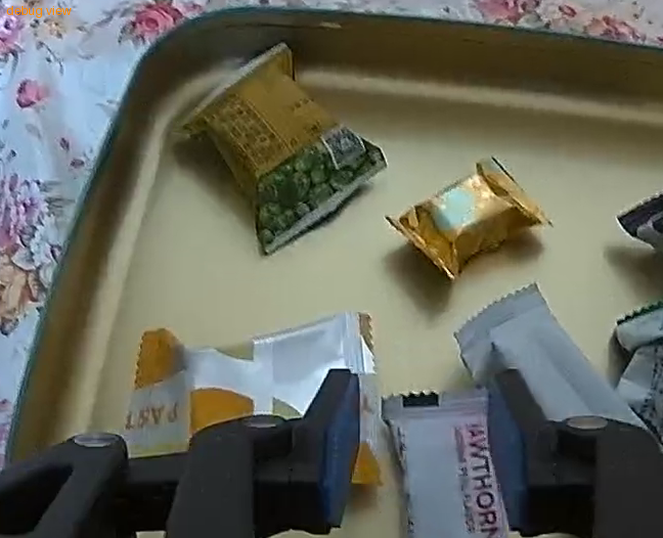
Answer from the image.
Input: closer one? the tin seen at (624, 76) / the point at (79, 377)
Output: The point at (79, 377).
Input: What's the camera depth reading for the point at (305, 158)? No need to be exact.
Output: About 25 cm.
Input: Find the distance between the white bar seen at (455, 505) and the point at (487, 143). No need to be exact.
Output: About 14 cm.
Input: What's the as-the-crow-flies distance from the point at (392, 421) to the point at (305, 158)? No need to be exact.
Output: About 9 cm.
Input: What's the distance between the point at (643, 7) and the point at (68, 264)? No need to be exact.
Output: About 25 cm.
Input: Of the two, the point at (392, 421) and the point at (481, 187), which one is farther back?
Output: The point at (481, 187).
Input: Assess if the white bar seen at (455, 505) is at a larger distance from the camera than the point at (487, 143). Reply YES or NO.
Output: NO.
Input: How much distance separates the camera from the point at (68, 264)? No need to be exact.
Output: About 21 cm.
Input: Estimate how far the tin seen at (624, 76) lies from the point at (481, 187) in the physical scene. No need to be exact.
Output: About 8 cm.
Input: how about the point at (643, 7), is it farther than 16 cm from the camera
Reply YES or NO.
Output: YES.
